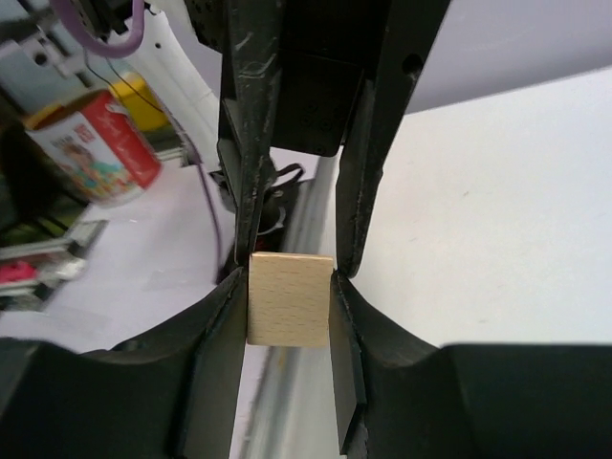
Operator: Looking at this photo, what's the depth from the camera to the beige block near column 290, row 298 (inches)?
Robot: ~5.3 in
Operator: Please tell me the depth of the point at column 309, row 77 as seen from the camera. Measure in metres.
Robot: ~0.166 m
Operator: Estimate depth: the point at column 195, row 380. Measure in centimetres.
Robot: ~7.4 cm
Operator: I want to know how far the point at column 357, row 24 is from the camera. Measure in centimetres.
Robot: ~14.9 cm
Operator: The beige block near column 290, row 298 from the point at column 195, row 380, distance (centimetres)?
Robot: ~6.3 cm
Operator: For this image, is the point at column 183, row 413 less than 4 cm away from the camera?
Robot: no
